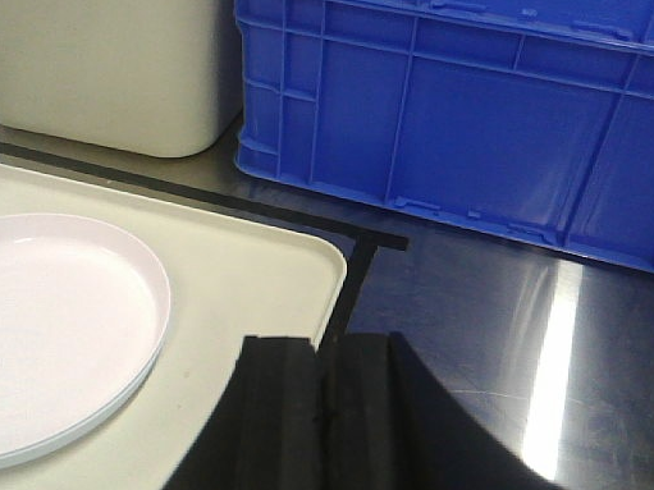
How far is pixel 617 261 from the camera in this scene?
471 mm

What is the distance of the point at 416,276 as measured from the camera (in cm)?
45.2

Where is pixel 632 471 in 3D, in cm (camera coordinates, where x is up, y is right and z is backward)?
(-11.9, 16.1, -34.5)

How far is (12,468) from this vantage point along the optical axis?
31.5 centimetres

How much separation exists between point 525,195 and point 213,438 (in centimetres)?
42.1

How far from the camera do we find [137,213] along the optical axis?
19.03 inches

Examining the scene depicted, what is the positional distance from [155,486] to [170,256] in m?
0.173

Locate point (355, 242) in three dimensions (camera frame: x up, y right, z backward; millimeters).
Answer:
(2, 21, -477)

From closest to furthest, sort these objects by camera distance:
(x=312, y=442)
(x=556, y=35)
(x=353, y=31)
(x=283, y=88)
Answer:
(x=312, y=442) < (x=556, y=35) < (x=353, y=31) < (x=283, y=88)

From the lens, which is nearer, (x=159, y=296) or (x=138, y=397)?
(x=138, y=397)

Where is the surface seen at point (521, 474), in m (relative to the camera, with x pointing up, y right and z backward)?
(-0.027, 0.023, -0.077)

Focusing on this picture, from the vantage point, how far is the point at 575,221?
0.469m

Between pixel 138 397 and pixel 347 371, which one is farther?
pixel 138 397

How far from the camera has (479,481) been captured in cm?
7.5

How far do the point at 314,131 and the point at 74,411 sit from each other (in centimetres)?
26.2

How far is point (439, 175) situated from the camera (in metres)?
0.483

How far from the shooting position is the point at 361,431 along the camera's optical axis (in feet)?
0.298

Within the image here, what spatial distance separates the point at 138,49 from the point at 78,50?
0.052 m

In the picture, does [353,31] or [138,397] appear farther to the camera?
[353,31]

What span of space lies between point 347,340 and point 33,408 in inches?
11.20

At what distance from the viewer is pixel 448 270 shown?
1.509ft

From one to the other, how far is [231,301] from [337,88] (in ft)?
0.575

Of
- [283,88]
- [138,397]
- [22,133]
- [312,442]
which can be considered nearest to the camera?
[312,442]
